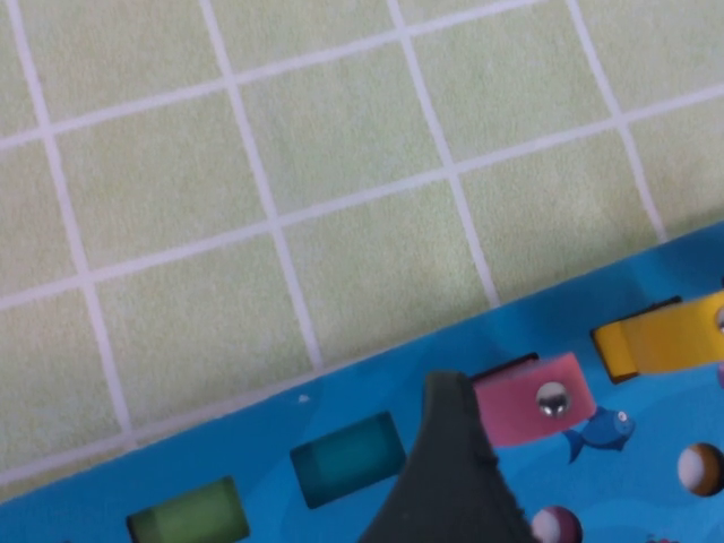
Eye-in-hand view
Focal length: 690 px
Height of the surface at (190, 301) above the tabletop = 0.000 metres.
